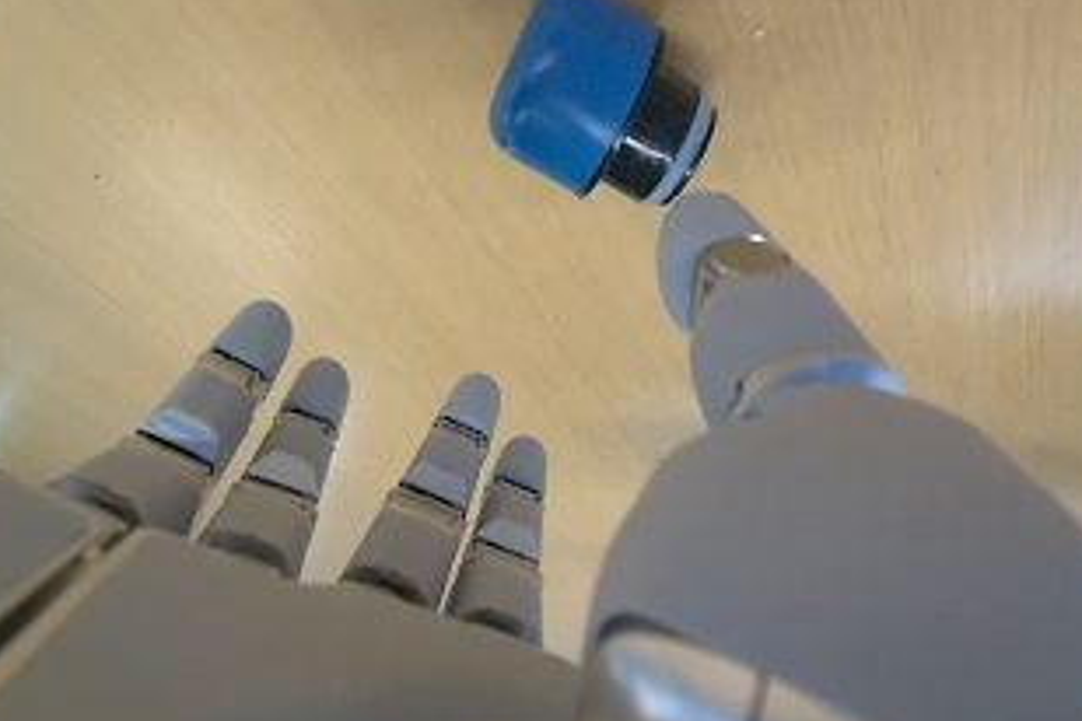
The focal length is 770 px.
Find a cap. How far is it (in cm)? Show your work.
Location: (593, 92)
Endpoints: (513, 49), (703, 155)
Span in the image = √((703 - 513)² + (155 - 49)²) = 218 px
Physical span ≈ 5.3 cm
Distance = focal length · physical span / span in the image = 770 · 5.3 / 218 = 18.7 cm
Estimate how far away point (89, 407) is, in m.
0.725
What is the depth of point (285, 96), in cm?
27.5
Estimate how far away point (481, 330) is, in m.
0.376
